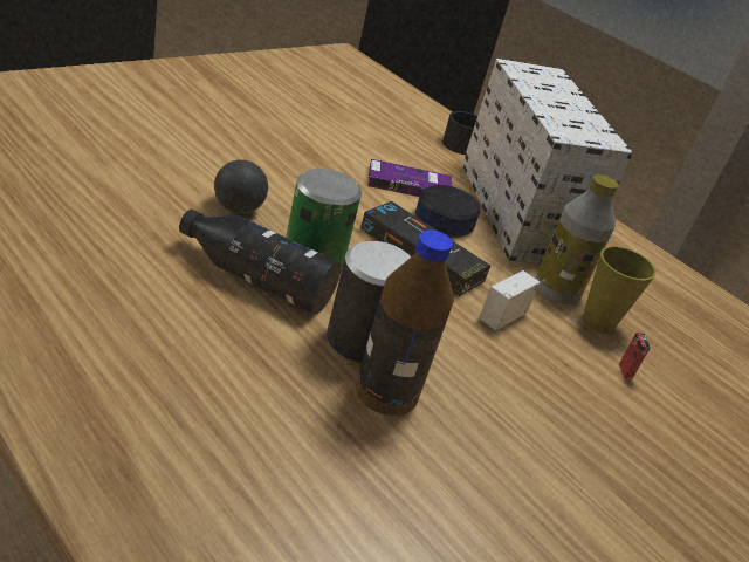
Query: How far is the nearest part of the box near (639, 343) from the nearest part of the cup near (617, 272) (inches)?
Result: roughly 1.9 in
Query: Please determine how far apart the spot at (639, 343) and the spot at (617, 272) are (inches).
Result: roughly 3.4 in
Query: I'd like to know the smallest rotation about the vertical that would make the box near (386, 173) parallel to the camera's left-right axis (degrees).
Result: roughly 1°
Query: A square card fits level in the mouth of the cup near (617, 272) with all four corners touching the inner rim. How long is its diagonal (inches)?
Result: roughly 2.4 in
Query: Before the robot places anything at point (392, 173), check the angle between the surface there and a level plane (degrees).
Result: roughly 0°
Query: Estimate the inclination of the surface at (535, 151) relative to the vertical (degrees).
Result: roughly 0°
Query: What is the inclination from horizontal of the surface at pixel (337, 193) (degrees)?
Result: roughly 1°
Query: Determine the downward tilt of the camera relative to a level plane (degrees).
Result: roughly 35°
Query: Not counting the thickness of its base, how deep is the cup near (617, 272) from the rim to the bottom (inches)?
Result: roughly 3.5 in
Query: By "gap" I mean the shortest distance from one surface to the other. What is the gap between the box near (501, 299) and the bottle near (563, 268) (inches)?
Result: roughly 2.1 in
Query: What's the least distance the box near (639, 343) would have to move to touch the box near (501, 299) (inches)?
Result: roughly 4.8 in
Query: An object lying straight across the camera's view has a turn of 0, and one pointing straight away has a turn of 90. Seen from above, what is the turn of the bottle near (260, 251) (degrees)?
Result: roughly 26°
